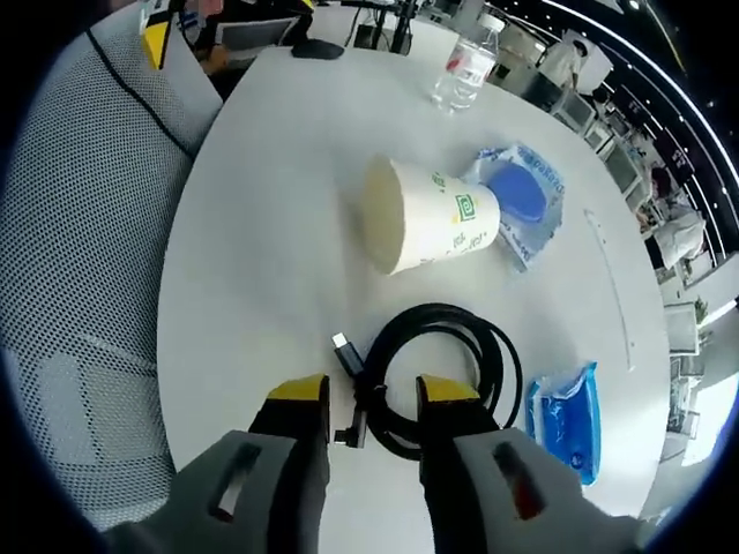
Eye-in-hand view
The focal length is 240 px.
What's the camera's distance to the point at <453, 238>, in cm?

13.9 centimeters

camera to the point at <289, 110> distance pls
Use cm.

22.2 centimeters

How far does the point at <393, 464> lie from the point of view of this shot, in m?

0.117 meters

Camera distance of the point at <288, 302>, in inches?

5.7 inches

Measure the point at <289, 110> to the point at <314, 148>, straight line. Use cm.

8.3 centimeters

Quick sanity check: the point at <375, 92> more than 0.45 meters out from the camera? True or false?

false

